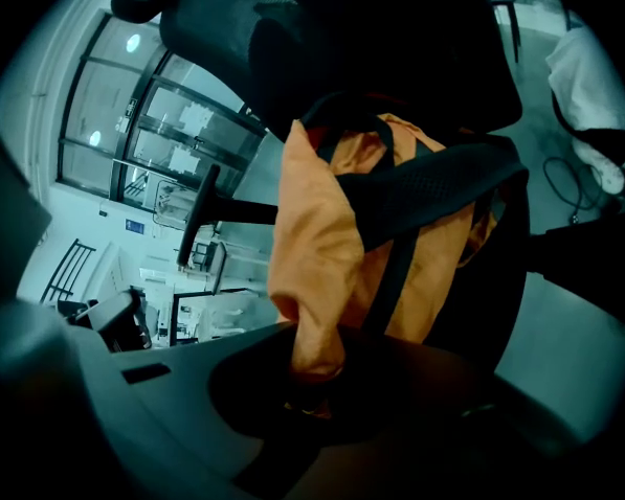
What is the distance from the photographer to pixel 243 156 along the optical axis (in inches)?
112.94

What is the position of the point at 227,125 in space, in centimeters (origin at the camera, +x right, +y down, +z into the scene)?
(-161.1, -237.3, 229.7)

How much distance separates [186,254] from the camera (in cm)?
28.8

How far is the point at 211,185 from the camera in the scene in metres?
0.290

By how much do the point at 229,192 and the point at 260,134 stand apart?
4.843 ft

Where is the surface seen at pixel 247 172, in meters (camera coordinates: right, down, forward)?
(-1.383, -1.659, 3.013)

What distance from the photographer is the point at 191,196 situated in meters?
2.643

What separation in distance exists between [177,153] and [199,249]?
2179mm

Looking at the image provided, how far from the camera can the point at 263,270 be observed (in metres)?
1.494

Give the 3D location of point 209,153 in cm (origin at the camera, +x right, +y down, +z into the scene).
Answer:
(-205.3, -192.8, 251.8)

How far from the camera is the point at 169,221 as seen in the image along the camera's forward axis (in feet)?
8.842

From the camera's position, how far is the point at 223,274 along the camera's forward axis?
1.073 meters

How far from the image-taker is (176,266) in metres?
3.239

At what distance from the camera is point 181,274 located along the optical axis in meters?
3.371
